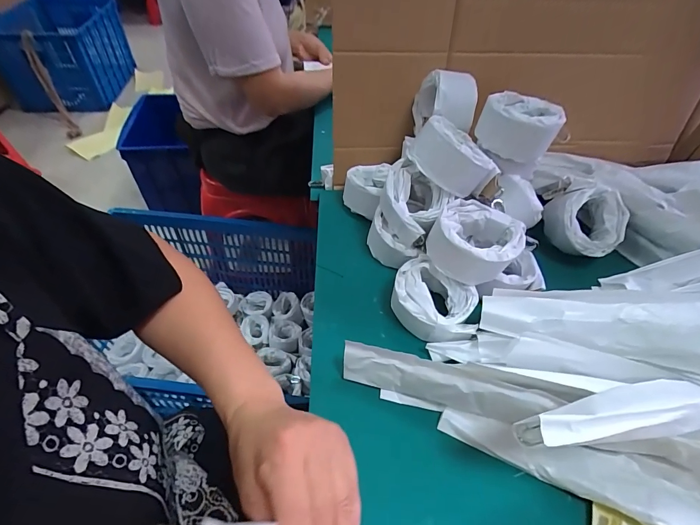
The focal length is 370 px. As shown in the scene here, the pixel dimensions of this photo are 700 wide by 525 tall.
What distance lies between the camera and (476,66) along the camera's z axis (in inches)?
20.99

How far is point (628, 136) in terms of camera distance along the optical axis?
0.644 metres

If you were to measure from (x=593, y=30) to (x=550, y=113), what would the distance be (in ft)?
0.864

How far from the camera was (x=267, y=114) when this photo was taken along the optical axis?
81.8 cm

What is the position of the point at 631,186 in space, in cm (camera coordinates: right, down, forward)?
(39.3, -10.7, 51.2)

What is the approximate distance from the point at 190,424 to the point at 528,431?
0.359 meters

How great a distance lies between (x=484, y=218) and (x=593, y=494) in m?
0.286

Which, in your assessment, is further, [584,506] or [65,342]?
[584,506]

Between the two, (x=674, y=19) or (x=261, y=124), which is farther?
(x=261, y=124)

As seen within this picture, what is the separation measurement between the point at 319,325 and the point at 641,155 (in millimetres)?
628

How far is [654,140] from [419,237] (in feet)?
1.661

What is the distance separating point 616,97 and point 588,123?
5.2cm

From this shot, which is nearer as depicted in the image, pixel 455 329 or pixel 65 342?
pixel 65 342

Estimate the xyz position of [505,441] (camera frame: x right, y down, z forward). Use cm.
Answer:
(15.0, 17.3, 35.5)

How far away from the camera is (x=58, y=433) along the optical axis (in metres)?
0.194

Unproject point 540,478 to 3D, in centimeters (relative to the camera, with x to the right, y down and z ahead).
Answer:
(17.8, 20.2, 34.2)

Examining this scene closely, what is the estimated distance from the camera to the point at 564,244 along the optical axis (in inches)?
20.79

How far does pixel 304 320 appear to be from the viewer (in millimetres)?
1178

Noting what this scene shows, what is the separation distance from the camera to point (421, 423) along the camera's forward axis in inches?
14.75

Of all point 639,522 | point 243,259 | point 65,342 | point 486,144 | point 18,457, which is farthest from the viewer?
point 243,259

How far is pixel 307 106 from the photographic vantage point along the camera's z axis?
80.0cm

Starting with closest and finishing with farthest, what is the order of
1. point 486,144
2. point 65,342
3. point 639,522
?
1. point 65,342
2. point 639,522
3. point 486,144

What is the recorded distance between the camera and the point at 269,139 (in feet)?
3.051
